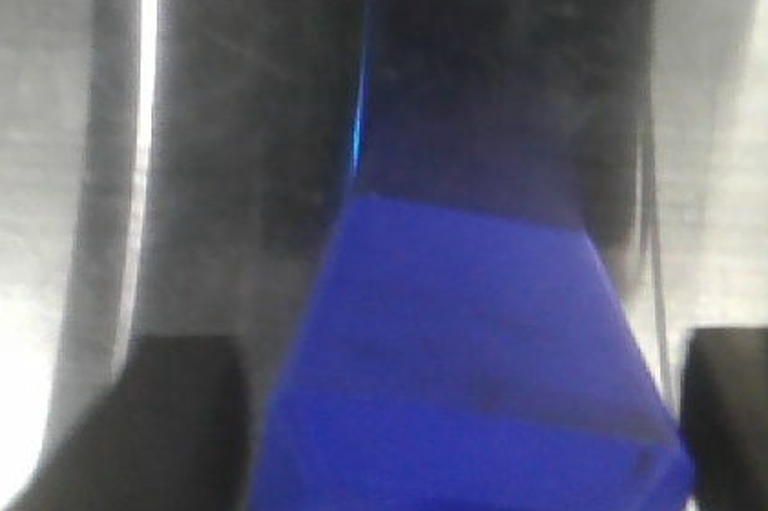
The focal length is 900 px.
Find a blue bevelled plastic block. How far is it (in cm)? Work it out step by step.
Location: (473, 455)
Edges: (272, 398), (690, 471)
Size in the image = sqrt((690 - 272)**2 + (471 - 398)**2) = 424 px
Actual size ~ 4.3 cm
Depth = focal length * actual size / size in the image = 900 * 4.3 / 424 = 9.1 cm
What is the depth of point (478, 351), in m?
0.103
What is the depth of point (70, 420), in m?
0.167
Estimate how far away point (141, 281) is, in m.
0.158
